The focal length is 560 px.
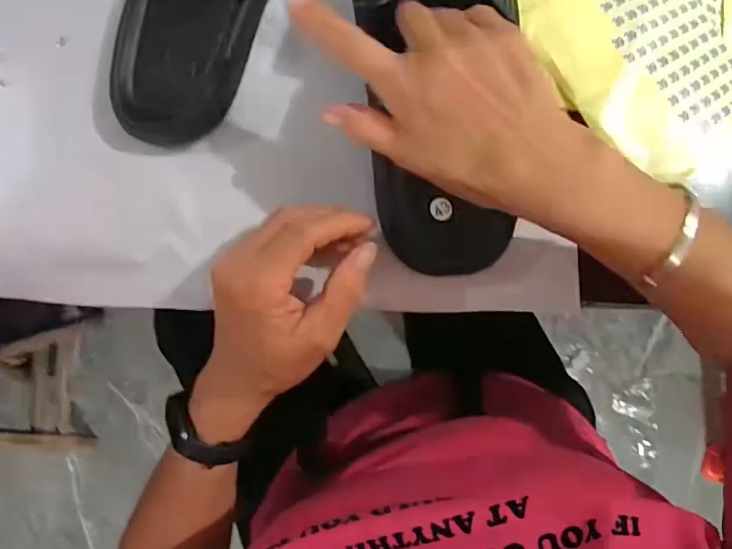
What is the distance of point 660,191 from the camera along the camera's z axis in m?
0.244

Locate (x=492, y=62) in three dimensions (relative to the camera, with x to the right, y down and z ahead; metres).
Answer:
(0.059, -0.099, 0.244)

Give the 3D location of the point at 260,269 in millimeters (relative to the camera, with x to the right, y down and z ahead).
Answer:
(-52, -2, 276)

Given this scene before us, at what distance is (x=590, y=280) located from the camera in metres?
0.334

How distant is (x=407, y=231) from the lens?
13.06 inches

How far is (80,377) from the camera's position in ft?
3.641

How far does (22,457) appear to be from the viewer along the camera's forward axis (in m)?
1.088

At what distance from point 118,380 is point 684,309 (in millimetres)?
1119

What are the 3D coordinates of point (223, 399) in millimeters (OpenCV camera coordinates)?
(-81, 72, 309)

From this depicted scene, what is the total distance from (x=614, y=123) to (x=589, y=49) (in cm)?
5.6

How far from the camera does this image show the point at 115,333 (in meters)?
1.118

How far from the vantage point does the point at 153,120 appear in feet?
1.048

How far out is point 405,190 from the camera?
326mm

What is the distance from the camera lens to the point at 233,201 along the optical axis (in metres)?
0.332
